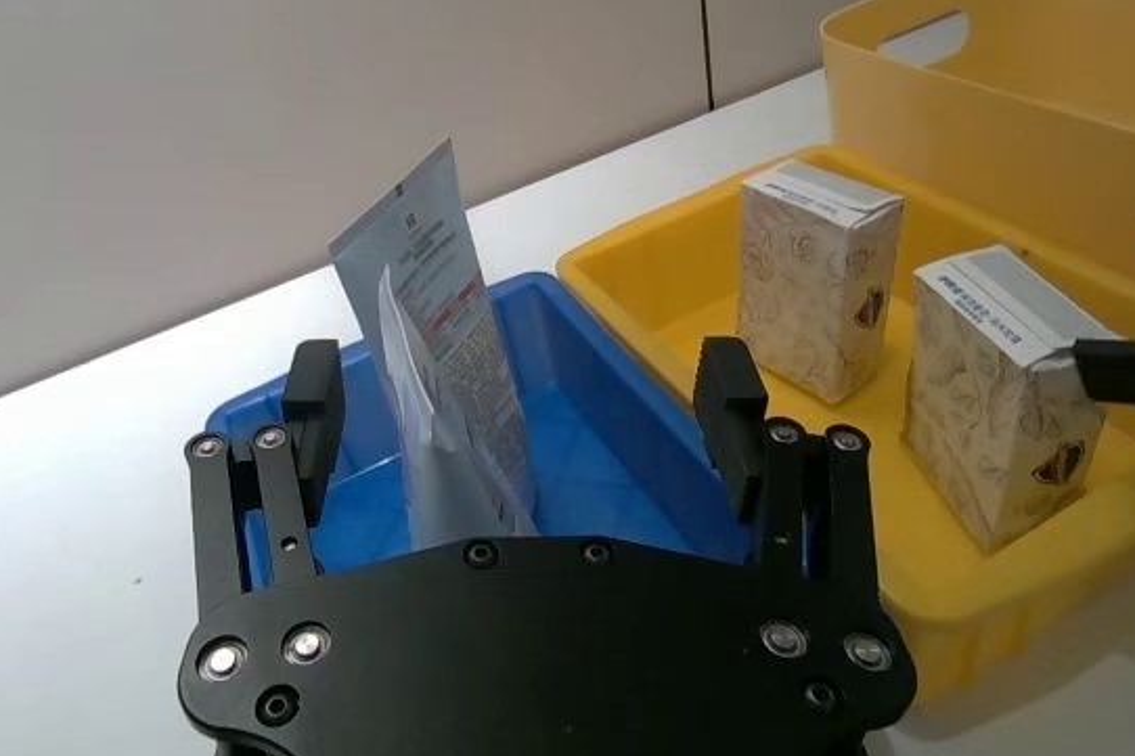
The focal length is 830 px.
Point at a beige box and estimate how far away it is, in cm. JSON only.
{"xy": [819, 231], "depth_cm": 34.6}
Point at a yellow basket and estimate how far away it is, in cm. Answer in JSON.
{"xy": [1033, 122], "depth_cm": 35.2}
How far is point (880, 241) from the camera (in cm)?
34.4
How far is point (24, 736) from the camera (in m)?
0.33
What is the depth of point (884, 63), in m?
0.42
